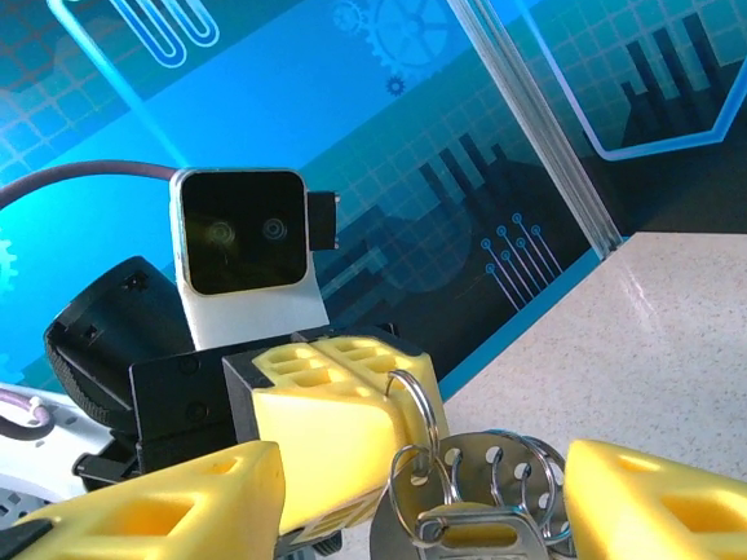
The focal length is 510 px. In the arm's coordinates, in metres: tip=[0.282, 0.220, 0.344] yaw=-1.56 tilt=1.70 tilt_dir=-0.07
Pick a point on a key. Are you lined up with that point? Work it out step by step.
Key: at (489, 543)
Going straight down, the gripper lands at: (475, 533)
Gap right in the picture: about 0.001 m
Gap up in the picture: about -0.001 m
Picture right, in the arm's axes = (cos(yaw), sin(yaw)) = (cos(-1.56), sin(-1.56)) = (0.011, -1.000)
Picture up, in the arm's axes = (-sin(yaw), cos(yaw)) = (1.000, 0.011)
Move = gap right * picture right + gap up * picture up = 0.001 * (0.011, -1.000) + (-0.001) * (1.000, 0.011) = (-0.001, -0.001) m
Target = tip + move = (0.282, 0.220) + (-0.001, -0.001) = (0.281, 0.219) m
Length of the move = sqrt((-0.001)^2 + (-0.001)^2) = 0.001 m
Lined up (within 0.02 m)? 0.001 < 0.02, so yes
